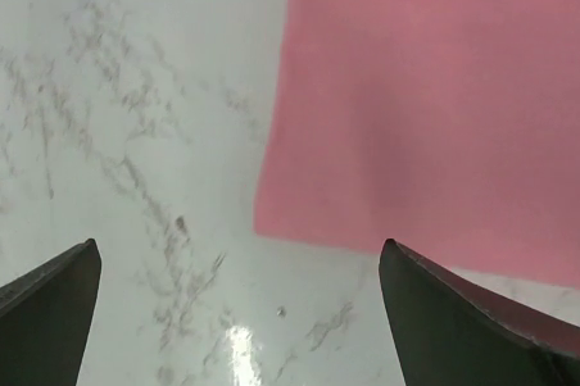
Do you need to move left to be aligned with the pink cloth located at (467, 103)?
no
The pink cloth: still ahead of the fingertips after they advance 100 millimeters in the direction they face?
yes
